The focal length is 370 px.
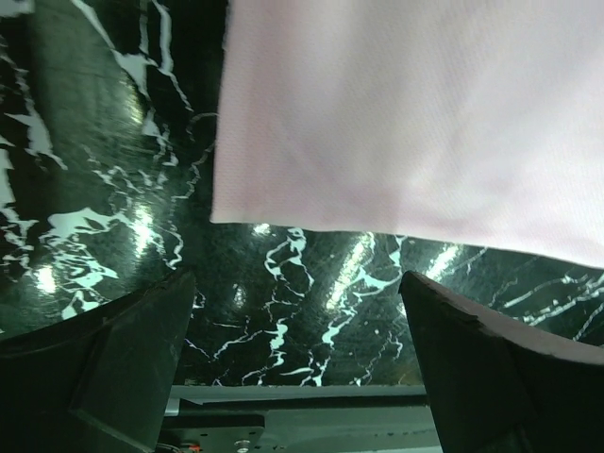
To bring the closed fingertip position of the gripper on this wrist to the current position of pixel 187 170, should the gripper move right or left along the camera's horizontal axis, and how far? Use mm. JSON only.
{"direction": "left", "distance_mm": 41}

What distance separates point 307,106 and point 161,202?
68 mm

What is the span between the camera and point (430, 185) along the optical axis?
0.514 feet

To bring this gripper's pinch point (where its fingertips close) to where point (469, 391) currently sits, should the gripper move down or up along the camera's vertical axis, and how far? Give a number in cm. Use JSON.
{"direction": "down", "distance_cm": 2.4}

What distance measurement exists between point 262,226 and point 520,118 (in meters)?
0.111

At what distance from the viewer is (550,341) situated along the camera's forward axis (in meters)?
0.085

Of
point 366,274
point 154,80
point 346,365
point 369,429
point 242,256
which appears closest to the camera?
point 154,80

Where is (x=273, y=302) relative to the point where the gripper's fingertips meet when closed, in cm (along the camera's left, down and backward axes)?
(1.5, 2.0, -5.3)

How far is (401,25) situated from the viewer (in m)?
0.110

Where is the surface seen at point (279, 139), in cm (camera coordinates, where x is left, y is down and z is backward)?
(0.8, -3.3, -13.2)

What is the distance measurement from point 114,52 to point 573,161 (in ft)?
0.593

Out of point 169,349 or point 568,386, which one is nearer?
point 568,386

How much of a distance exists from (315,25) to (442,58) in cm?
4.3

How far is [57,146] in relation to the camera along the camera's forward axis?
123mm

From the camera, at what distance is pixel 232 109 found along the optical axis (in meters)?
0.122

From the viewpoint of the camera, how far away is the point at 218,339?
8.71 inches

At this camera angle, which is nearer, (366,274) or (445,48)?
(445,48)

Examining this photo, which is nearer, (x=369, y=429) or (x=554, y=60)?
(x=554, y=60)

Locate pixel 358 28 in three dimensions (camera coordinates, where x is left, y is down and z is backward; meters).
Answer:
(-0.016, -0.060, -0.110)

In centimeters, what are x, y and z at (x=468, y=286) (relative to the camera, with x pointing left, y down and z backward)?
(-9.7, 3.3, -21.5)

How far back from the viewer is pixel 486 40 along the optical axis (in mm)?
117

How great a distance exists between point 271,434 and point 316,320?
0.612ft

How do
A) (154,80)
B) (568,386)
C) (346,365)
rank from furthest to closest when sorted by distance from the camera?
(346,365) → (154,80) → (568,386)

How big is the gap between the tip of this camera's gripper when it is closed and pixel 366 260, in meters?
0.051

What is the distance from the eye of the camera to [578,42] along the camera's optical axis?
0.398 ft

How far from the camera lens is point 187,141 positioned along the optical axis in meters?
0.128

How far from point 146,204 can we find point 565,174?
0.180m
